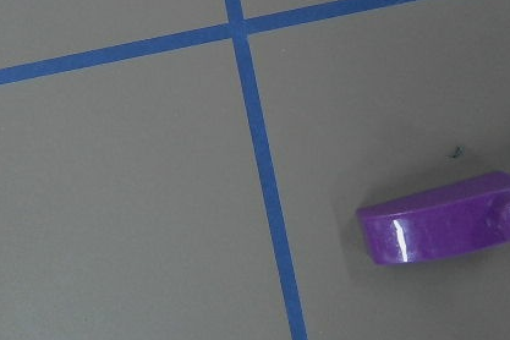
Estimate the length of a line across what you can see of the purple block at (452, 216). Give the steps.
Physical size ≈ 4.3 cm
Endpoints: (447, 185), (458, 254)
Apparent size = sqrt((458 - 447)^2 + (254 - 185)^2) = 70 px
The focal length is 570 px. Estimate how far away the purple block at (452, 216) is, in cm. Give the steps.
Depth = focal length * physical size / apparent size = 570 * 4.3 / 70 = 35.0 cm
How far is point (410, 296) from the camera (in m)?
0.373
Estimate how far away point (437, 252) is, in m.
0.339
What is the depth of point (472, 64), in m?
0.366
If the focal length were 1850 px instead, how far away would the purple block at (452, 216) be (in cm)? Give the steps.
Depth = focal length * physical size / apparent size = 1850 * 4.3 / 70 = 113.6 cm
